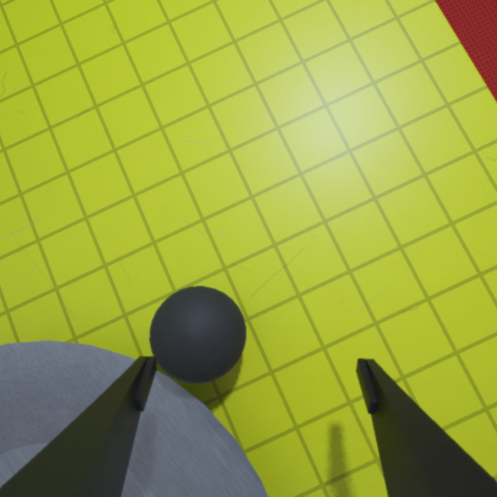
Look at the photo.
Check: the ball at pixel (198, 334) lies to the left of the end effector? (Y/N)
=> Y.
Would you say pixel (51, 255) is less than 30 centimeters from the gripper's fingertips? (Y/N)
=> Y.
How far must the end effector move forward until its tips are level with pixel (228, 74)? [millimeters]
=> 118 millimeters.
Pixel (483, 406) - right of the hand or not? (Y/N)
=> Y.
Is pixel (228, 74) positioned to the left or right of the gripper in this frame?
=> Left.
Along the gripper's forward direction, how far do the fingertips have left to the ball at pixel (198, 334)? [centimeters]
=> 1.3 centimeters.
